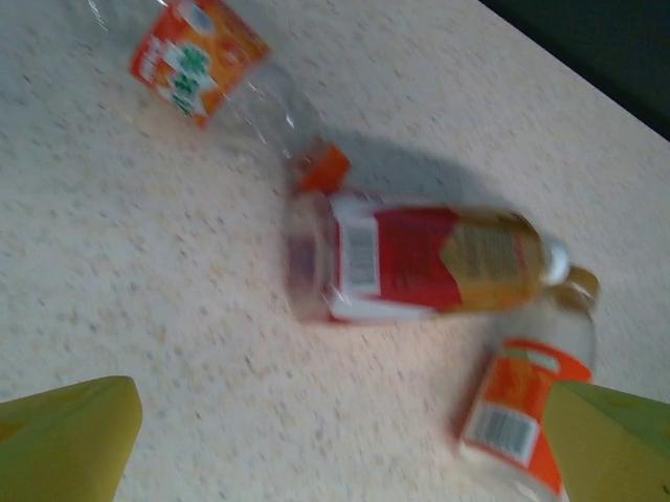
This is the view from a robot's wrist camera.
The gripper's remaining advance to be level with the orange-red label at <199, 49> is 128 mm.
The left-right offset of the orange-red label at <199, 49> with respect to the end effector is 62 mm to the left.
